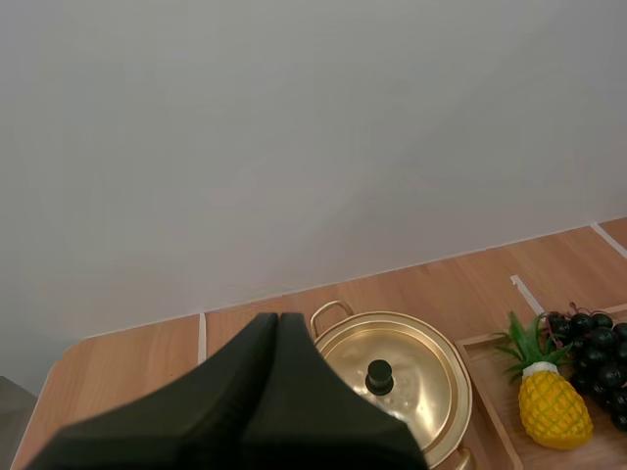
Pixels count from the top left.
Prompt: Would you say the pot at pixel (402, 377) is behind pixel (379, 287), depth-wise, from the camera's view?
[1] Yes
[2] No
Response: 2

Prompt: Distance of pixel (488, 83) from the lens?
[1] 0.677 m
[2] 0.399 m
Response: 2

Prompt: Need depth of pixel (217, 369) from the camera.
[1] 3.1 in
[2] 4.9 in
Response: 1

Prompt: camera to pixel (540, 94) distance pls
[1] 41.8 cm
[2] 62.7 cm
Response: 1

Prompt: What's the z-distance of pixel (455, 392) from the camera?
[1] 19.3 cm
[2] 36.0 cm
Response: 2

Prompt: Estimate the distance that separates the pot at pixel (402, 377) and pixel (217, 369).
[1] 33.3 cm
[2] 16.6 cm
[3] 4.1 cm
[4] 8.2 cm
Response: 1

